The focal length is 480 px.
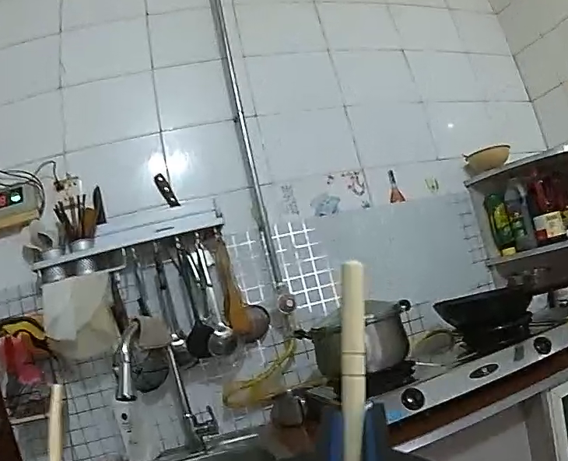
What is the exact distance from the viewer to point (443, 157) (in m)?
1.76

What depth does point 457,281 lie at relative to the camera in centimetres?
166.0

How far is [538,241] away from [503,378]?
679 millimetres

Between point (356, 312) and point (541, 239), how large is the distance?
1.66 m

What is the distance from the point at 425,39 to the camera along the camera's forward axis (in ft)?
6.17

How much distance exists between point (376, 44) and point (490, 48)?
606 mm

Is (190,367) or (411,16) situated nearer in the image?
(190,367)

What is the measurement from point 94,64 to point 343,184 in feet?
3.23

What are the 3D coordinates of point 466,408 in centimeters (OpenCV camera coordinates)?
(40.7, 39.8, 96.9)

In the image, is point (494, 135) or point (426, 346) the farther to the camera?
point (494, 135)

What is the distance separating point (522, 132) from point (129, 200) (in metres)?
1.62

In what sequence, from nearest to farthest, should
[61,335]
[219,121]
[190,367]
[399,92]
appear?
[61,335] → [190,367] → [219,121] → [399,92]

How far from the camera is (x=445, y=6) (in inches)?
77.32

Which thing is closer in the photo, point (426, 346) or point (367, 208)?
point (426, 346)

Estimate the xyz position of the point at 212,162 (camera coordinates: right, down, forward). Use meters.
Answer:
(-0.233, -0.222, 1.546)

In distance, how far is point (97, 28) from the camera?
1.56m

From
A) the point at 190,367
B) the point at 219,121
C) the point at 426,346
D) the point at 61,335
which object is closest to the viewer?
the point at 61,335

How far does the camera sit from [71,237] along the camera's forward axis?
1316 millimetres

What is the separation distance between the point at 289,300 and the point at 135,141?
718 millimetres

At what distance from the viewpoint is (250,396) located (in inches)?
52.94

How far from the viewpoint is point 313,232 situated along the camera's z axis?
61.61 inches

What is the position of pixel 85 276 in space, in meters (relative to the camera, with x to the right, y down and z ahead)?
(-0.557, 0.112, 1.253)

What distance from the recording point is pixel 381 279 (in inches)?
62.48
